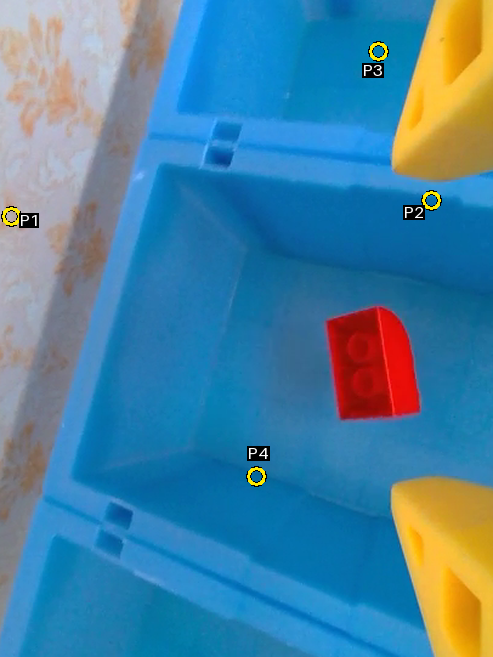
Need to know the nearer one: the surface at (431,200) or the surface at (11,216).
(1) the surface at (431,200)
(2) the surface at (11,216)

(1)

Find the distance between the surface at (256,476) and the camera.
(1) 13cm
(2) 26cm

(2)

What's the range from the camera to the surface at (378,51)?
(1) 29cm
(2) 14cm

(1)

